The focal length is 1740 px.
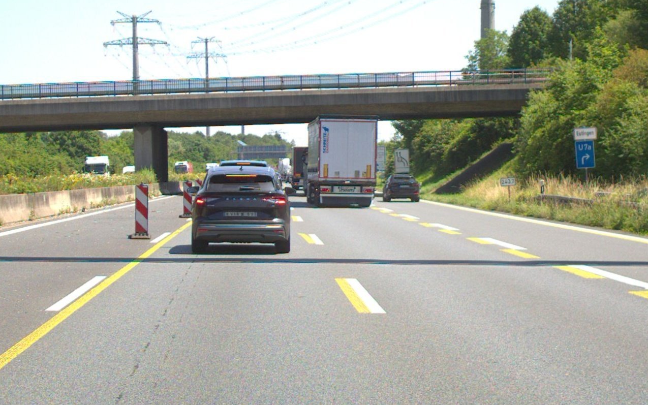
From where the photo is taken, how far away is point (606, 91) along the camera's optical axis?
77.2 meters

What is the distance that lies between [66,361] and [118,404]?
2662mm

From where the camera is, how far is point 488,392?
39.4 feet

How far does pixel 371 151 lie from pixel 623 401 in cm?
6375

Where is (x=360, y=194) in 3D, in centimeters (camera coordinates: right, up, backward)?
(158, 33, -7554)

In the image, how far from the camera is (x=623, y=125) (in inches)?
2784

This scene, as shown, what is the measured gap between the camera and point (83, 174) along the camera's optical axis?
211ft

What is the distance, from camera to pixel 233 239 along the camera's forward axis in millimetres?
31089

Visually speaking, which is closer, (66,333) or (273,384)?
(273,384)

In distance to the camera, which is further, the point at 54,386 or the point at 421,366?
the point at 421,366

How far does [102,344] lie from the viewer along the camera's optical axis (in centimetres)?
1521

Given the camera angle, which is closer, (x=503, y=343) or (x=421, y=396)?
(x=421, y=396)

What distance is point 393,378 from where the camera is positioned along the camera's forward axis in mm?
12842

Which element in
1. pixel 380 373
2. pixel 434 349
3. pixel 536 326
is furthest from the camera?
pixel 536 326

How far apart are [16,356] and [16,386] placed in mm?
1966

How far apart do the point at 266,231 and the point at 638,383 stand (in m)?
18.4

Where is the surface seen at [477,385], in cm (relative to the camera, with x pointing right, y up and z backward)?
(110, -130, -1250)

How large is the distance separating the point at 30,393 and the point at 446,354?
4029 mm

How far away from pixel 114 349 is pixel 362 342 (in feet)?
7.40

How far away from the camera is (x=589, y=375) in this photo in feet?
44.0

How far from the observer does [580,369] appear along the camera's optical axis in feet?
44.9

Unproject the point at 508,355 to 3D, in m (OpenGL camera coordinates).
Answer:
(1.52, -1.26, -14.47)

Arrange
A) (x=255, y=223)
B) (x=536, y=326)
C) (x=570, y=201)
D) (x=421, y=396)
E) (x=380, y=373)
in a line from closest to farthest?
(x=421, y=396) < (x=380, y=373) < (x=536, y=326) < (x=255, y=223) < (x=570, y=201)
